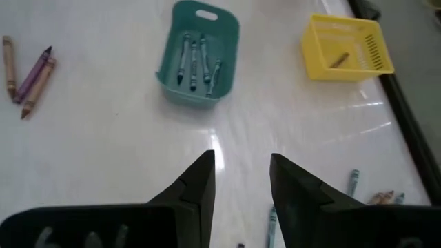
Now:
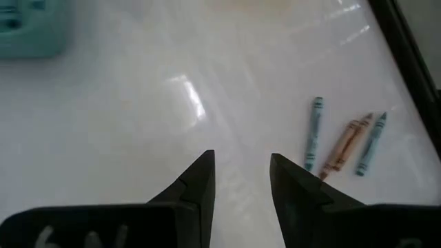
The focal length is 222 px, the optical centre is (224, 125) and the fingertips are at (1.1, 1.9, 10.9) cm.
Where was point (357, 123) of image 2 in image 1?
[382, 195]
